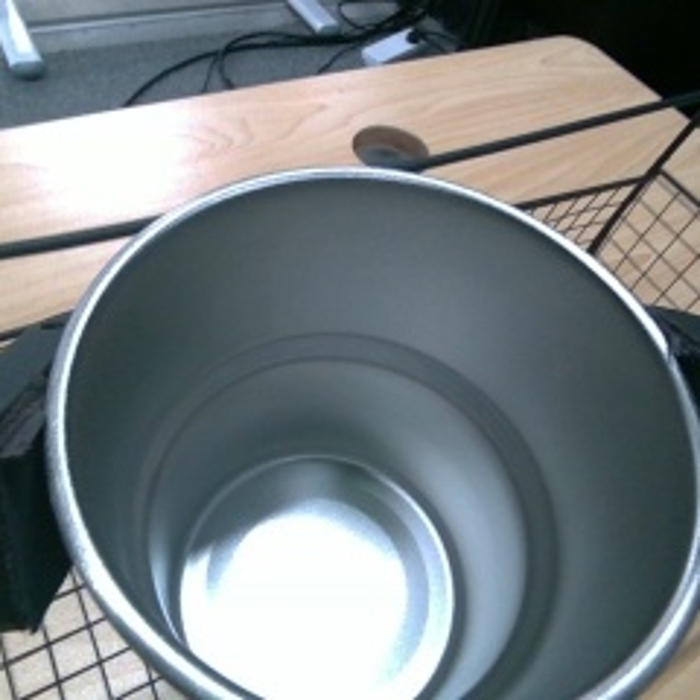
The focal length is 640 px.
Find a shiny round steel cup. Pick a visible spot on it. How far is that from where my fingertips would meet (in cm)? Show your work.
Where the fingertips would meet: at (392, 361), depth ≈ 11.2 cm
Shiny round steel cup: at (383, 500), depth ≈ 12.6 cm
Ahead = object depth - fingertip depth = 12.6 - 11.2 = 1.4 cm
Right of the fingertips ≈ 0.0 cm
Down from the fingertips ≈ 2.8 cm
Distance = √(ahead² + right² + down²) = √(1.4² + 0.0² + 2.8²) = 3.1 cm
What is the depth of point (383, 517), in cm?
12.6
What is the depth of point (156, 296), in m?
0.082
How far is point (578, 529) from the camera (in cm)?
8.8
